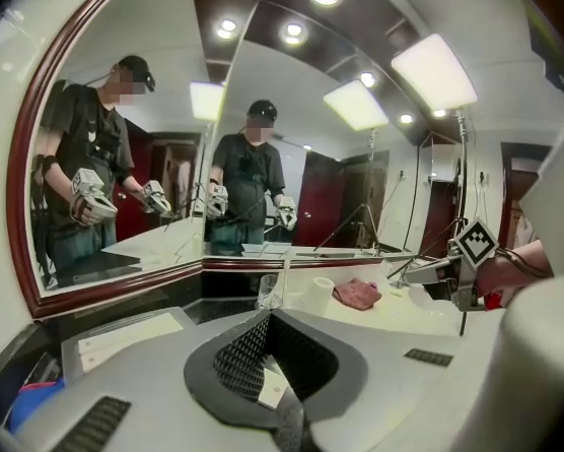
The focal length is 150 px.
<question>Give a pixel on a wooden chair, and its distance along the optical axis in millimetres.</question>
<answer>This image doesn't seem to have a wooden chair in it.</answer>
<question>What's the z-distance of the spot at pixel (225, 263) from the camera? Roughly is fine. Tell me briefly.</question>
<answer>It's roughly 399 mm from the lens.</answer>
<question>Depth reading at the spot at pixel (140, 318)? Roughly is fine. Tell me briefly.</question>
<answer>The spot at pixel (140, 318) sits about 197 mm away.</answer>
